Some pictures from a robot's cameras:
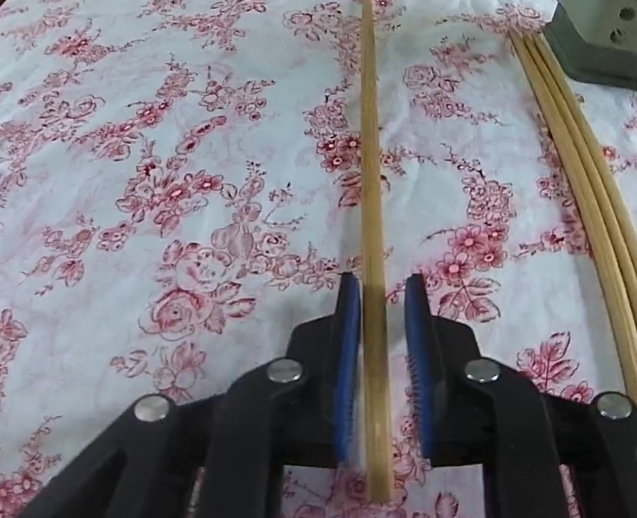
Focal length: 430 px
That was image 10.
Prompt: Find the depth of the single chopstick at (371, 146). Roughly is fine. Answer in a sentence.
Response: It's roughly 16 cm from the lens.

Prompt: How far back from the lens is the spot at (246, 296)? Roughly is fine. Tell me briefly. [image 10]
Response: Around 14 cm.

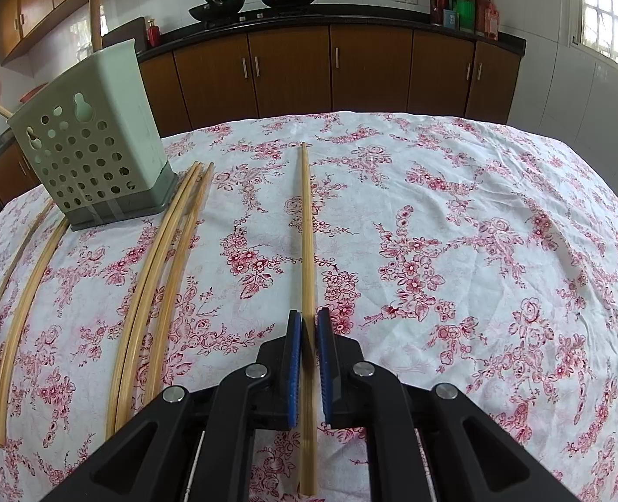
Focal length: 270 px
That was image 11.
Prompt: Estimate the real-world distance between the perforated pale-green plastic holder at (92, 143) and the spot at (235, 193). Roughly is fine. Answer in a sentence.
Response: I'd say 13 cm.

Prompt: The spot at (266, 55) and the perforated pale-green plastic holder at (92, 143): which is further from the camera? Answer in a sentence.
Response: The spot at (266, 55) is more distant.

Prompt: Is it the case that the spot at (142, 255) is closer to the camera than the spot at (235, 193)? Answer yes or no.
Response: Yes

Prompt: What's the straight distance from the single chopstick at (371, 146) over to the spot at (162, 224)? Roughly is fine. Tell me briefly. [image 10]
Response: 9 cm

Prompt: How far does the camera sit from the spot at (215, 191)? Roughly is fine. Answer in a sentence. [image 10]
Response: I'd estimate 16 cm.

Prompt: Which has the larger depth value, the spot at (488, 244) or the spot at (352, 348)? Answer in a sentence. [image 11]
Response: The spot at (488, 244) sits farther back.

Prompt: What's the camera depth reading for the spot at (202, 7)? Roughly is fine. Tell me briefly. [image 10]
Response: Looks like 23 cm.

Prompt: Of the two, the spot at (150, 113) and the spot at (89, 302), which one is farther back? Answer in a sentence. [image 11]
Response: The spot at (150, 113) is the farther one.

